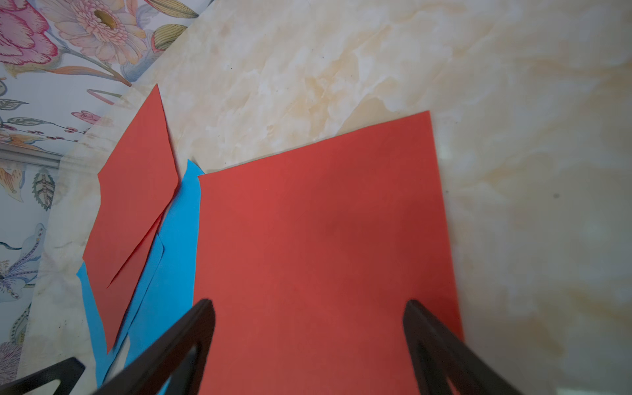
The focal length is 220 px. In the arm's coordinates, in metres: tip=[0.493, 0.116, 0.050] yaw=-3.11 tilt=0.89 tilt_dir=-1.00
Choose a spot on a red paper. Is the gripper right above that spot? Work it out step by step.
Red paper: at (323, 243)
Spot straight below the gripper: (340, 305)
Offset right in the image ≈ -0.010 m
Offset up in the image ≈ 0.031 m
Image right, in the arm's axes = (cos(yaw), sin(yaw)) = (cos(-3.11), sin(-3.11)) = (-1.000, -0.032)
Image up, in the arm's axes = (-sin(yaw), cos(yaw)) = (0.032, -1.000)
Move = offset right · image right + offset up · image up = -0.010 · (-1.000, -0.032) + 0.031 · (0.032, -1.000) = (0.011, -0.031) m
Target = tip + move = (0.493, 0.116) + (0.011, -0.031) = (0.504, 0.085) m
Length of the move = √(0.011² + (-0.031)²) = 0.033 m
Lined up (within 0.02 m)? 0.033 ≥ 0.02, so no
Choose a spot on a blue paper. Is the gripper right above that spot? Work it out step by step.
Blue paper: at (168, 301)
Spot straight below the gripper: (340, 305)
Offset right in the image ≈ -0.179 m
Offset up in the image ≈ -0.014 m
Image right, in the arm's axes = (cos(yaw), sin(yaw)) = (cos(-3.11), sin(-3.11)) = (-1.000, -0.032)
Image up, in the arm's axes = (-sin(yaw), cos(yaw)) = (0.032, -1.000)
Move = offset right · image right + offset up · image up = -0.179 · (-1.000, -0.032) + (-0.014) · (0.032, -1.000) = (0.179, 0.020) m
Target = tip + move = (0.493, 0.116) + (0.179, 0.020) = (0.672, 0.136) m
Length of the move = √(0.179² + 0.020²) = 0.180 m
Lined up (within 0.02 m)? 0.180 ≥ 0.02, so no
